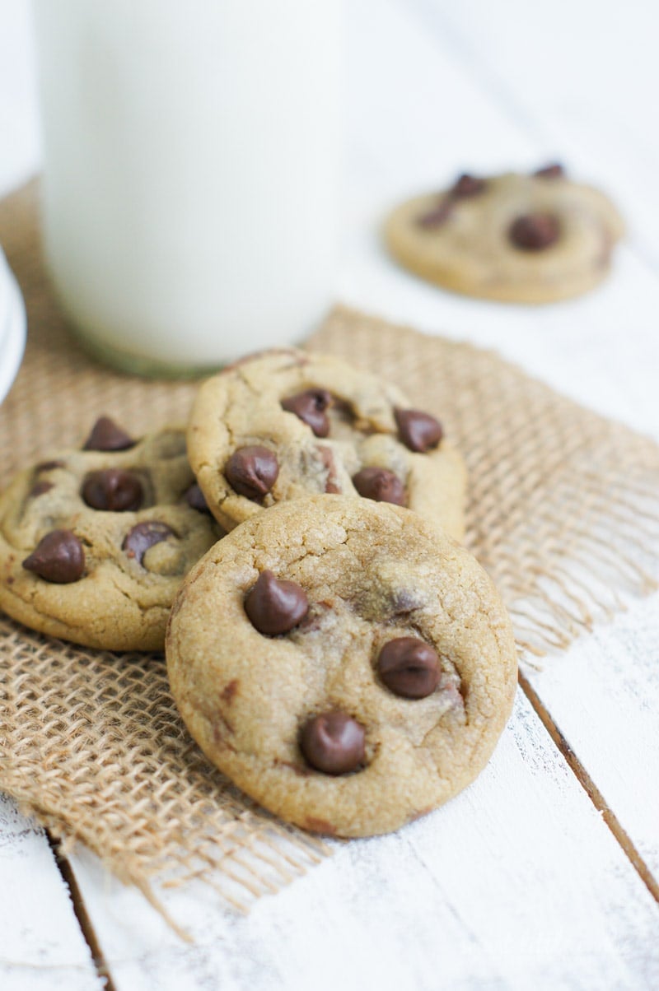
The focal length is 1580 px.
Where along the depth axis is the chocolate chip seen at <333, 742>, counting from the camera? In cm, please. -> Approx. 28.7 centimeters
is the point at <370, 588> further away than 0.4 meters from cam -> Nope
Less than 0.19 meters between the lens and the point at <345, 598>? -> Nope
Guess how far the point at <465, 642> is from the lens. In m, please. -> Approx. 0.307 meters
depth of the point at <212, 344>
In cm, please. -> Approx. 41.5 centimeters
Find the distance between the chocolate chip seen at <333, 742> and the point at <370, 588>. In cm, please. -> Approx. 3.5 centimeters
